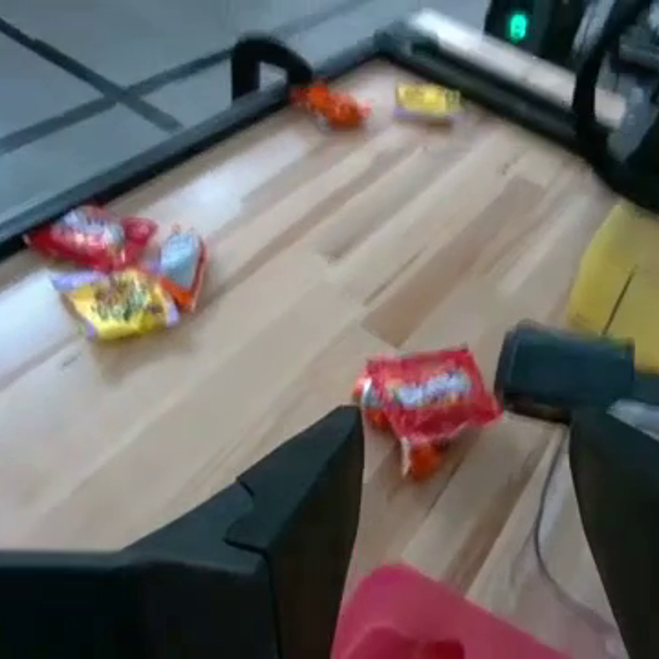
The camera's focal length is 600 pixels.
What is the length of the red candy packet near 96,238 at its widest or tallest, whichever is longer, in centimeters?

7.6 cm

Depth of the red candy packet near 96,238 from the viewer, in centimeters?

44.5 cm

